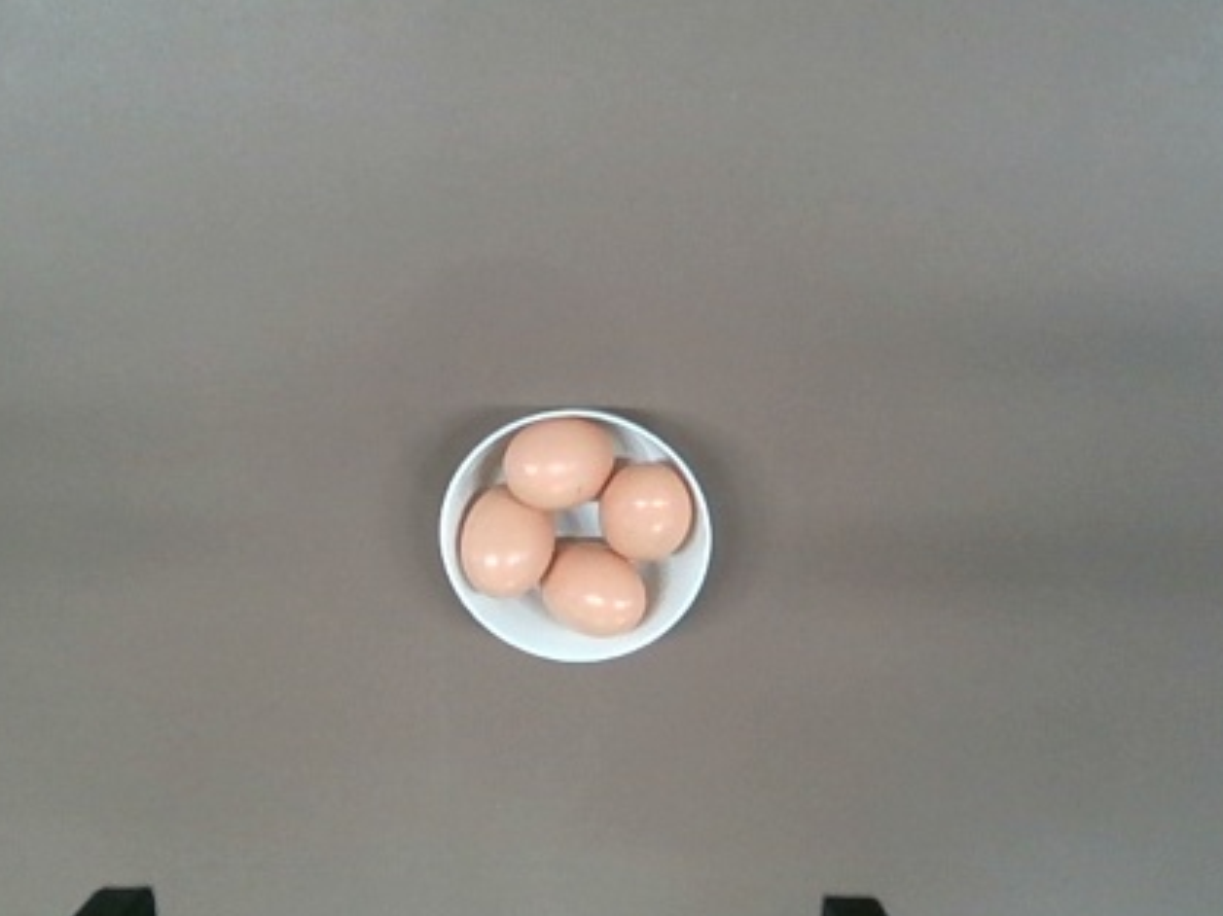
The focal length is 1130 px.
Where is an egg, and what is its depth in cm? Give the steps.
Location: (556, 462)
Opposite edges: (503, 463), (611, 463)
Apparent size = 611 - 503 = 108 px
Actual size ≈ 4.6 cm
Depth = focal length × actual size / apparent size = 1130 × 4.6 / 108 = 48.1 cm
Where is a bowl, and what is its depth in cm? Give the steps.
Location: (523, 622)
Opposite edges: (442, 535), (710, 535)
Apparent size = 710 - 442 = 268 px
Actual size ≈ 11.9 cm
Depth = focal length × actual size / apparent size = 1130 × 11.9 / 268 = 50.2 cm
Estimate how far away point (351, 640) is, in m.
0.57
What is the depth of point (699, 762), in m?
0.59
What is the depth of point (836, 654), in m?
0.56
